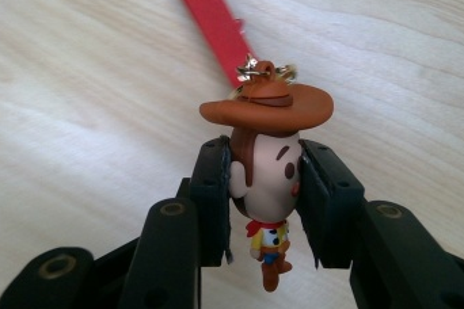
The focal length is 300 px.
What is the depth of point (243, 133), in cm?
9.3
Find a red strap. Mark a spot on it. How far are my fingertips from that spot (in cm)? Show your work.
Where the fingertips would meet: at (262, 170), depth: about 11.2 cm
Red strap: at (213, 27), depth: about 14.5 cm
Forward = object depth - fingertip depth = 14.5 - 11.2 = 3.3 cm
Right of the fingertips: about -2.2 cm
Down from the fingertips: about -6.8 cm
Distance = sqrt(forward^2 + right^2 + down^2) = sqrt(3.3^2 + (-2.2)^2 + (-6.8)^2) = 7.9 cm
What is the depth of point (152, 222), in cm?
6.6
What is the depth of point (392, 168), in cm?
15.8
